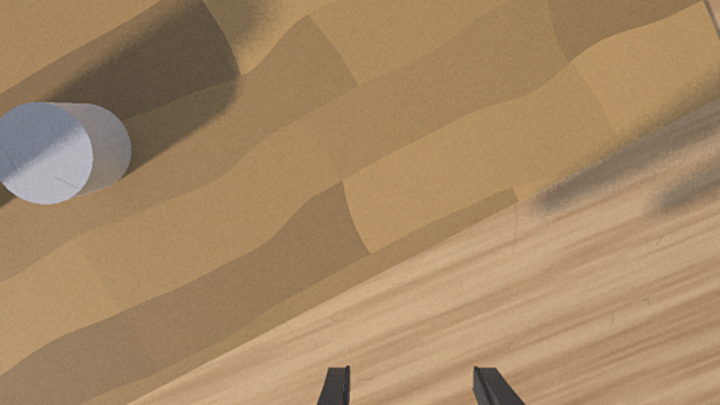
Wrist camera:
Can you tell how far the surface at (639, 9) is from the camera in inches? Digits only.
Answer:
6.0
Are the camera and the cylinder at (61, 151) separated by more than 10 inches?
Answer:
No.
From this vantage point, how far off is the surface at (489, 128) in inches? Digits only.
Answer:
6.2
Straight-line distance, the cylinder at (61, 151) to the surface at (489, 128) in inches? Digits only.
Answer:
4.3
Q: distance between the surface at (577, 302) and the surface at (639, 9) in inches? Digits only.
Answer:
3.3
